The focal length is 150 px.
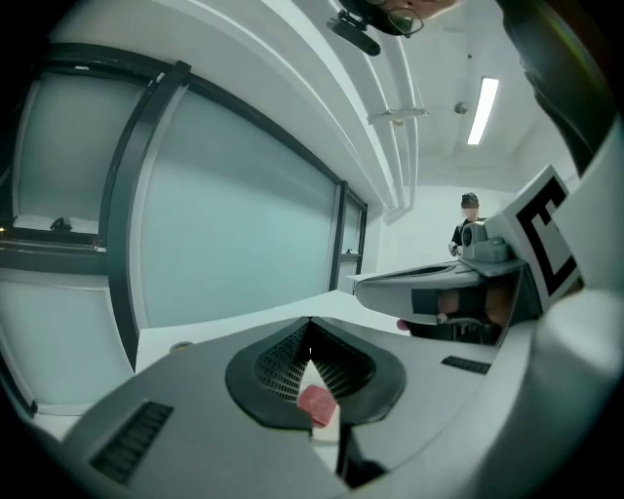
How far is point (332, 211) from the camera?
1.403 meters

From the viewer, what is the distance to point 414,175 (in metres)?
1.298

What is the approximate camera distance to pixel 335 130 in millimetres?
730

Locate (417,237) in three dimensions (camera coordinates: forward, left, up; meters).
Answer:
(2.243, -1.858, 0.187)

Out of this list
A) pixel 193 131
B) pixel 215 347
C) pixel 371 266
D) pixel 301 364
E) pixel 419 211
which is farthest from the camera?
pixel 419 211

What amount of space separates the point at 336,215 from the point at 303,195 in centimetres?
48.2

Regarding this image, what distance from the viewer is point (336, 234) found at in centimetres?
141.3

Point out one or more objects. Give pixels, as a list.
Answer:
- meat (317, 405)

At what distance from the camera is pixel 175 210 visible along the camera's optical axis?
46.0cm

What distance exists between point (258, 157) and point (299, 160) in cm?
34.4

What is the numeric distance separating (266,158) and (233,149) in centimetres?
20.4

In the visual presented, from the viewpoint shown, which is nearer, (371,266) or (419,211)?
(371,266)

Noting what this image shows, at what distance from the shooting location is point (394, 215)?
8.124 ft

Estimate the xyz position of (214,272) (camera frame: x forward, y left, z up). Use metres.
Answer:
(0.629, 0.462, -0.118)

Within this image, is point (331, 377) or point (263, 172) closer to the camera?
point (331, 377)

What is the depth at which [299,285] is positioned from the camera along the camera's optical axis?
3.782 feet

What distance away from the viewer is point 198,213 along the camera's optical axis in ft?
1.761

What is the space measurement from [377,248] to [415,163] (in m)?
1.139
